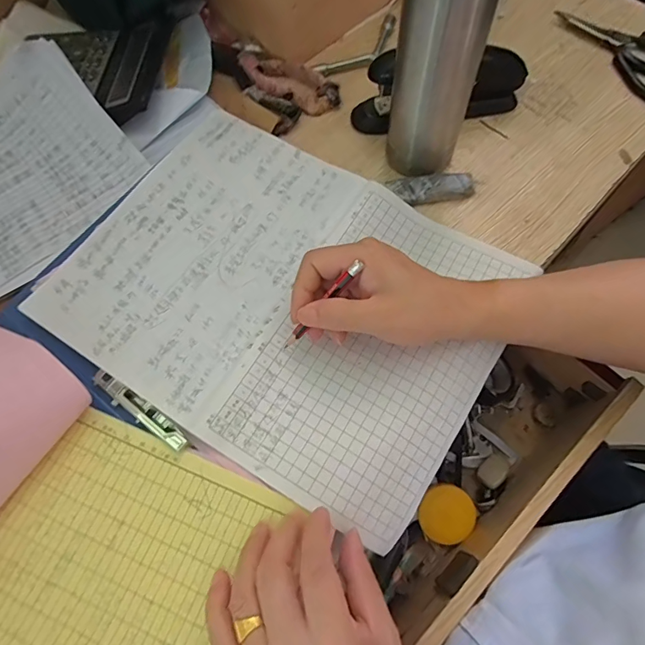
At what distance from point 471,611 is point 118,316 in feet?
1.168

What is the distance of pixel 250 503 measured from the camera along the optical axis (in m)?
0.294

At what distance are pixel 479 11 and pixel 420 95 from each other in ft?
0.218

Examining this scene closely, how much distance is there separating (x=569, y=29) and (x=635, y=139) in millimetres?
165

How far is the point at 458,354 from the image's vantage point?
13.15 inches

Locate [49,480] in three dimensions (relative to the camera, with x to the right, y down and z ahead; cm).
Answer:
(-19.1, 11.0, 30.0)

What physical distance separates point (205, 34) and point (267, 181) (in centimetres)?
21.7

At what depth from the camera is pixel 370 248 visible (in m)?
0.290

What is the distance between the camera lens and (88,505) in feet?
0.959

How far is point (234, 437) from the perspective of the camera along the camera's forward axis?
31.0cm

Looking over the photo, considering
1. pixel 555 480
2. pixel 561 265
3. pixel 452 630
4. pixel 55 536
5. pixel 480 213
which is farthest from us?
pixel 561 265

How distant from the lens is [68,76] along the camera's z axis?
39.5cm

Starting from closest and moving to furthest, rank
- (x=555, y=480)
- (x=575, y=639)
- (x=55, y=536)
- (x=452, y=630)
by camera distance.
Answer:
(x=575, y=639)
(x=55, y=536)
(x=452, y=630)
(x=555, y=480)

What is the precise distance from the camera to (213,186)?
15.36 inches

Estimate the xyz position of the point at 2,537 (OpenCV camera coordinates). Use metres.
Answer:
(-0.212, 0.142, 0.285)

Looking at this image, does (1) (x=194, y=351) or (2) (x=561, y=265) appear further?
(2) (x=561, y=265)

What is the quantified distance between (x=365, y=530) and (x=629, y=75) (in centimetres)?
51.7

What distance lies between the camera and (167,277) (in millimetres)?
360

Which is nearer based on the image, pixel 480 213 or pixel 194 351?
pixel 194 351

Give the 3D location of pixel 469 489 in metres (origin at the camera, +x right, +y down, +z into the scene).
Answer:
(0.149, 0.169, 0.435)

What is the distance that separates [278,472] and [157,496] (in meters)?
0.084

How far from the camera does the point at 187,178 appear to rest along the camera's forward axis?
0.392 meters
